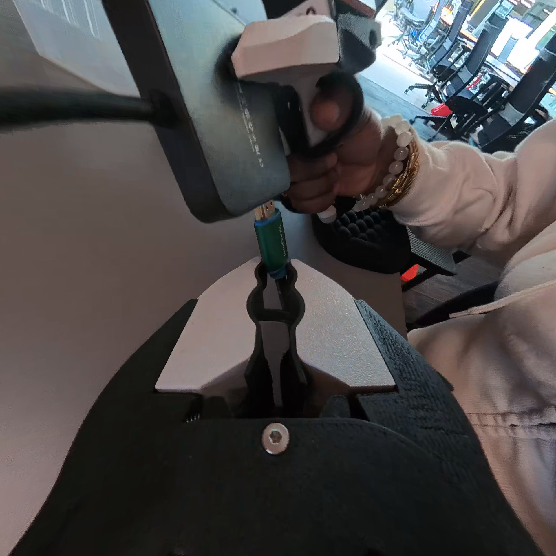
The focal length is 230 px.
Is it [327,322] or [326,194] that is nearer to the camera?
[327,322]

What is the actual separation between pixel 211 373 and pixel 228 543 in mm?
35

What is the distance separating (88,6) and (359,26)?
0.824 ft

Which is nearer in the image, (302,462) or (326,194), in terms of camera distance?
(302,462)

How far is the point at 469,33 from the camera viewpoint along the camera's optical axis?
3.234 metres

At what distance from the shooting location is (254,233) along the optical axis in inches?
9.00

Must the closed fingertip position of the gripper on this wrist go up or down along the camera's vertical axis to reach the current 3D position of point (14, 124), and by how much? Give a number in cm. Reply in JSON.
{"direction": "up", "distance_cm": 1.7}

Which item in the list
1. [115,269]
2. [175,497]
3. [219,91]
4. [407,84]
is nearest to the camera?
[175,497]

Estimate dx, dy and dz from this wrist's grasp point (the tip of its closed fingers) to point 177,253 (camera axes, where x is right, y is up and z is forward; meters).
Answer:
(-0.081, 0.010, 0.046)

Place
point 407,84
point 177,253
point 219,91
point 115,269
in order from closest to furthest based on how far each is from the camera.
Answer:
1. point 219,91
2. point 115,269
3. point 177,253
4. point 407,84

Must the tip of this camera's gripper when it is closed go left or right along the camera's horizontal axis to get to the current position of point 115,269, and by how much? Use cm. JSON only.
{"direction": "left", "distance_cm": 11.5}

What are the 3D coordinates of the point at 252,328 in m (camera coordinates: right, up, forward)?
(-0.009, -0.018, 0.081)

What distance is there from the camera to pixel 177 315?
87mm

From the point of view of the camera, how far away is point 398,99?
3307 mm

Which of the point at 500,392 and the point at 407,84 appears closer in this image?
the point at 500,392

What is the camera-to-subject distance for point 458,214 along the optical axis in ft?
0.848

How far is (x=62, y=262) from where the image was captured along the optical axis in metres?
0.157

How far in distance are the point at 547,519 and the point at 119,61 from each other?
48.8 cm

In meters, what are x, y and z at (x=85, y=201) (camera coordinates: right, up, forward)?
(-0.153, 0.061, 0.186)

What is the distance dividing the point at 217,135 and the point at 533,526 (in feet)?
0.896

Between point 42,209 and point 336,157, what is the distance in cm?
21.5

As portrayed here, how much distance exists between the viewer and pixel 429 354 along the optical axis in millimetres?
252

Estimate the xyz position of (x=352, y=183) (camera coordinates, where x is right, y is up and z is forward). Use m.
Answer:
(0.061, 0.077, 0.189)

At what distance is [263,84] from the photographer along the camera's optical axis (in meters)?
0.090

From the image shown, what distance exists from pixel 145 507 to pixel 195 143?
79 mm

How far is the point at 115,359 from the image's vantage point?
14.0 cm

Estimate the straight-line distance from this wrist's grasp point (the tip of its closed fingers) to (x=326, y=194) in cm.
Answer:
6.9
